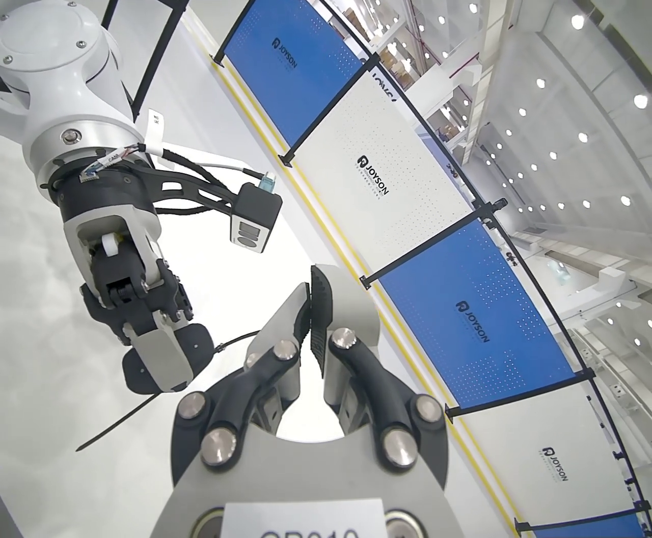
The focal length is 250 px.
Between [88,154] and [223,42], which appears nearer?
[88,154]

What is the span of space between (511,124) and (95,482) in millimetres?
6899

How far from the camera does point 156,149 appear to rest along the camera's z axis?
162mm

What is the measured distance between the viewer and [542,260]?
4794 millimetres

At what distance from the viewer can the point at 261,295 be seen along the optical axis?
1.506 feet

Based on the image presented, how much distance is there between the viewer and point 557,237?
4.993 m

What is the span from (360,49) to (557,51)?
13.565 feet

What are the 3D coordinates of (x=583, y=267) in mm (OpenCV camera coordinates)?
(4803, 112, 4229)

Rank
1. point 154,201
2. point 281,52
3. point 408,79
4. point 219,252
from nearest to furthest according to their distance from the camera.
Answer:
point 154,201 < point 219,252 < point 281,52 < point 408,79

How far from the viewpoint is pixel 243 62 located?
1733 mm

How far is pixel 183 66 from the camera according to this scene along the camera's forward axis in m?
1.538

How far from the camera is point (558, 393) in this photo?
5.769 feet

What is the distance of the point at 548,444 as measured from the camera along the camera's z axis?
1872 mm

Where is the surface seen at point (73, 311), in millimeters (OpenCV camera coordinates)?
(-253, 51, 249)

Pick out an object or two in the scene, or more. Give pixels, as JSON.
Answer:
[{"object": "zip tie", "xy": [113, 424]}]

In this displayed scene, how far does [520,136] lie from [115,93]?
6.710 m

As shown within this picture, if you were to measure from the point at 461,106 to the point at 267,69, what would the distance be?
5.078m

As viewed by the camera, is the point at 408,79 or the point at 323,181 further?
the point at 408,79
